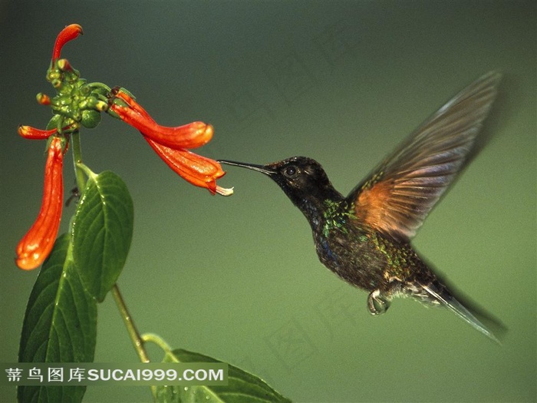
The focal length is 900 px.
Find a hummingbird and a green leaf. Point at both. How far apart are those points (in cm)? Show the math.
Hummingbird: pixel (390, 205), depth ≈ 31.9 cm
Green leaf: pixel (218, 394), depth ≈ 29.7 cm
Difference in the image plane ≈ 8.6 cm
Depth difference = 31.9 - 29.7 = 2.2 cm
Distance = sqrt(difference in the image plane^2 + depth difference^2) = sqrt(8.6^2 + 2.2^2) = 8.9 cm
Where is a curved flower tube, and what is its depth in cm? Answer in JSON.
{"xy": [47, 213], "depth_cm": 28.6}
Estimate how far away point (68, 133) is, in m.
0.279
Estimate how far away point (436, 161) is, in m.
0.307
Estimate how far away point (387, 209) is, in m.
0.319
